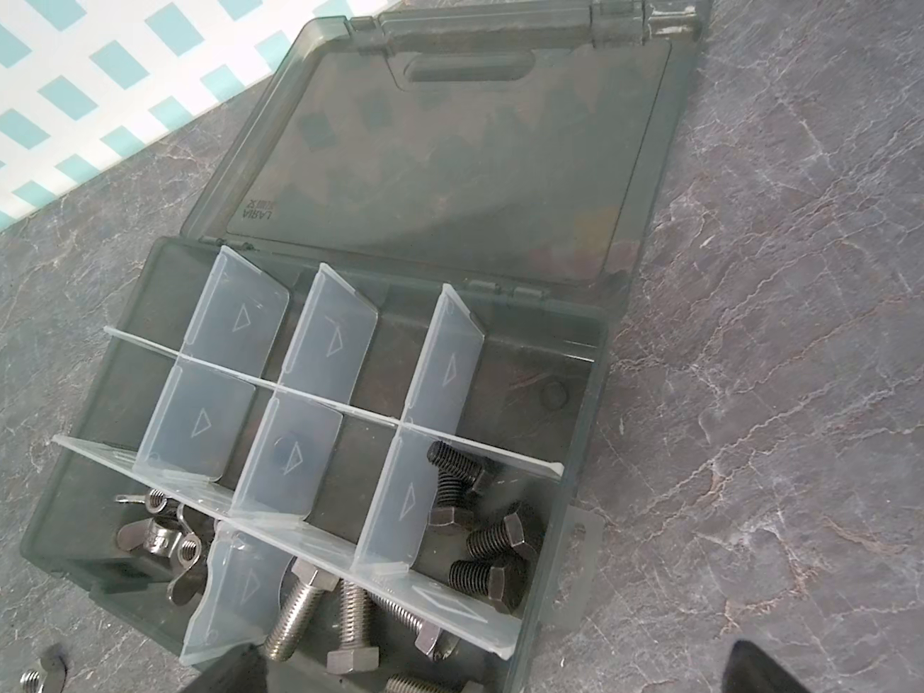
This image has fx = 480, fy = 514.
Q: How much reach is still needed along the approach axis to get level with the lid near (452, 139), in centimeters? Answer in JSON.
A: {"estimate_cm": 29.1}
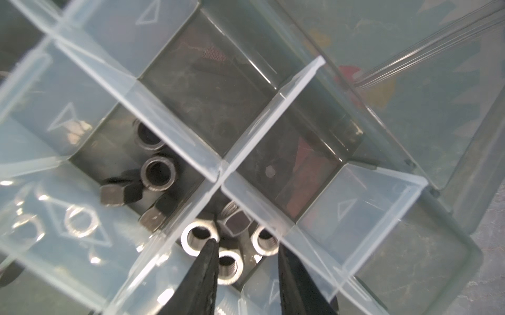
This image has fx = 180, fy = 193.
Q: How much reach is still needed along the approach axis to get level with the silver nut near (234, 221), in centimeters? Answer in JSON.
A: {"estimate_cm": 2.3}
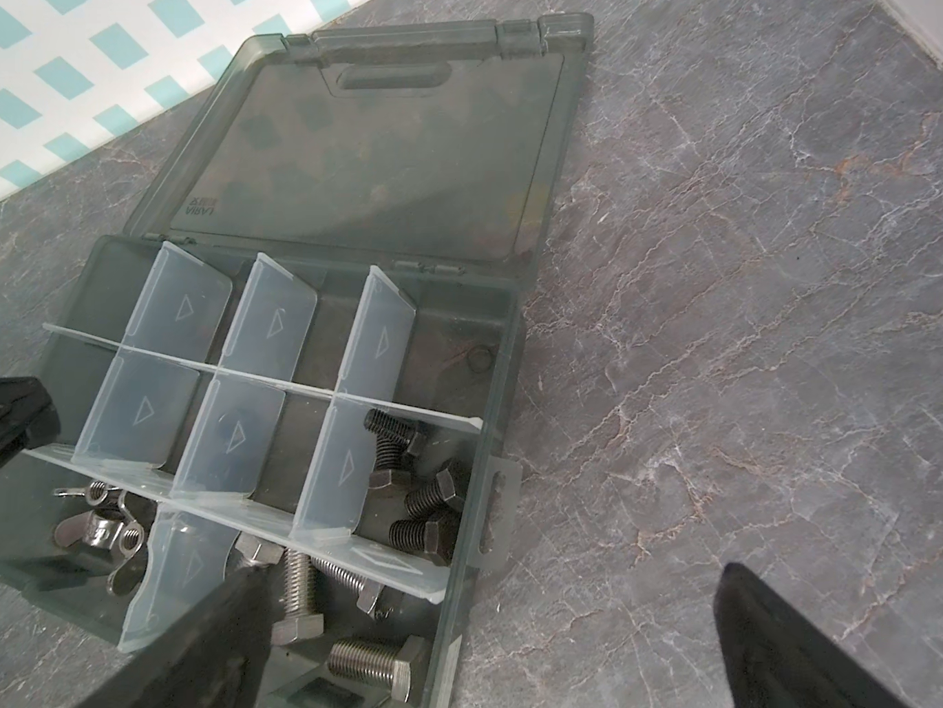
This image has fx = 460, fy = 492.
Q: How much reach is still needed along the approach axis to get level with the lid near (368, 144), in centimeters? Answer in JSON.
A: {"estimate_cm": 30.2}
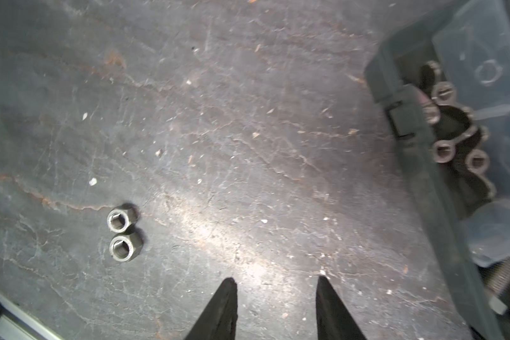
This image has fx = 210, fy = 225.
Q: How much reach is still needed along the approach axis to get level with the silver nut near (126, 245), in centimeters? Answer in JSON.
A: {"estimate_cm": 9.4}
